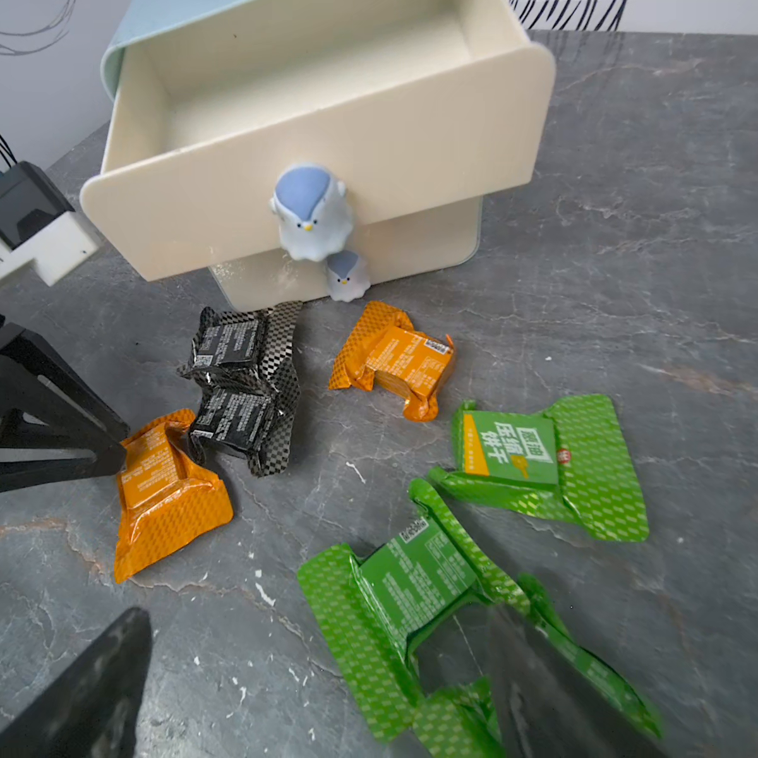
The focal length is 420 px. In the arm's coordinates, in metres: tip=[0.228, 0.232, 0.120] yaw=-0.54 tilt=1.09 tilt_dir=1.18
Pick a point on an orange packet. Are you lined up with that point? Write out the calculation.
Orange packet: pixel (393, 356)
Spot straight below the gripper: (391, 654)
Offset right in the picture ≈ 0.016 m
Offset up in the picture ≈ 0.137 m
Picture right, in the arm's axes = (cos(yaw), sin(yaw)) = (cos(-0.54), sin(-0.54)) = (0.858, -0.514)
Picture up, in the arm's axes = (-sin(yaw), cos(yaw)) = (0.514, 0.858)
Move = offset right × picture right + offset up × picture up = 0.016 × (0.858, -0.514) + 0.137 × (0.514, 0.858) = (0.084, 0.109) m
Target = tip + move = (0.228, 0.232) + (0.084, 0.109) = (0.312, 0.341) m
Distance to move = √(0.084² + 0.109²) = 0.138 m
Lined up (within 0.02 m)? 0.138 ≥ 0.02, so no
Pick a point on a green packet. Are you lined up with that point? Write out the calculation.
Green packet: pixel (545, 464)
Spot straight below the gripper: (391, 654)
Offset right in the picture ≈ 0.078 m
Offset up in the picture ≈ 0.068 m
Picture right, in the arm's axes = (cos(yaw), sin(yaw)) = (cos(-0.54), sin(-0.54)) = (0.858, -0.514)
Picture up, in the arm's axes = (-sin(yaw), cos(yaw)) = (0.514, 0.858)
Move = offset right × picture right + offset up × picture up = 0.078 × (0.858, -0.514) + 0.068 × (0.514, 0.858) = (0.102, 0.018) m
Target = tip + move = (0.228, 0.232) + (0.102, 0.018) = (0.330, 0.250) m
Distance to move = √(0.102² + 0.018²) = 0.104 m
Lined up (within 0.02 m)? 0.104 ≥ 0.02, so no
